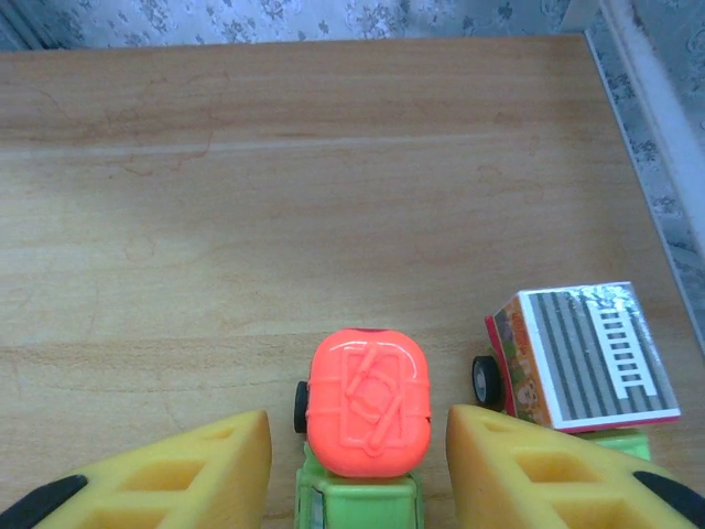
Q1. Suppose someone exchanges the positions of the grey-topped truck located at x=584, y=357 and the orange-topped truck located at x=369, y=407; where would the orange-topped truck located at x=369, y=407 sit relative to the grey-topped truck located at x=584, y=357 in the photo, left or right? Answer in JSON.
A1. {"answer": "right"}

Q2. Would you need to add to the grey-topped truck located at x=584, y=357's x-coordinate to reach the centre's x? Answer in JSON.
A2. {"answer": "no"}

